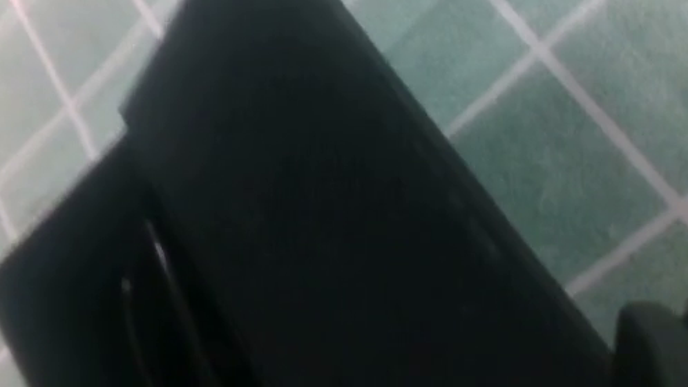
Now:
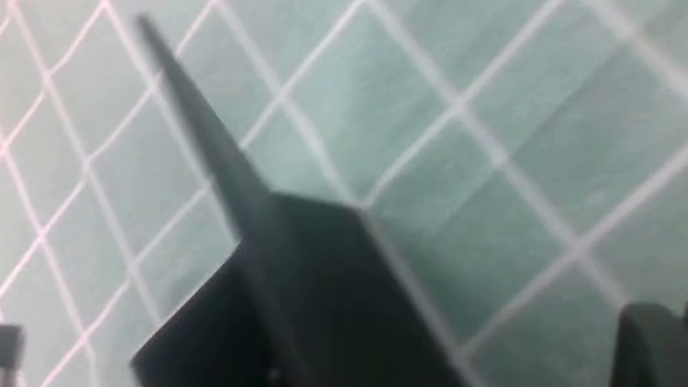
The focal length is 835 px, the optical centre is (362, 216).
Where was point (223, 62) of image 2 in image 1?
out of view
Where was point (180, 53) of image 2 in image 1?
out of view
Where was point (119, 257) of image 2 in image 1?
out of view
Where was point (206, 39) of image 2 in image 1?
out of view
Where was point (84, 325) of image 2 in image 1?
out of view
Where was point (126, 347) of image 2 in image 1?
out of view
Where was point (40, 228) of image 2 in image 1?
out of view
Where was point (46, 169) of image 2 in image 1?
out of view
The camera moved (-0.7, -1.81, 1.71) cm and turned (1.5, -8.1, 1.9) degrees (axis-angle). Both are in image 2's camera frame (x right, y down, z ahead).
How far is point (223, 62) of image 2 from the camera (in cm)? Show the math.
Same point in image 1: out of view, so can't triangulate
Estimated depth: about 30.0 cm
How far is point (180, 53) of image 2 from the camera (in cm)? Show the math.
Same point in image 1: out of view, so can't triangulate
Estimated depth: about 31.7 cm
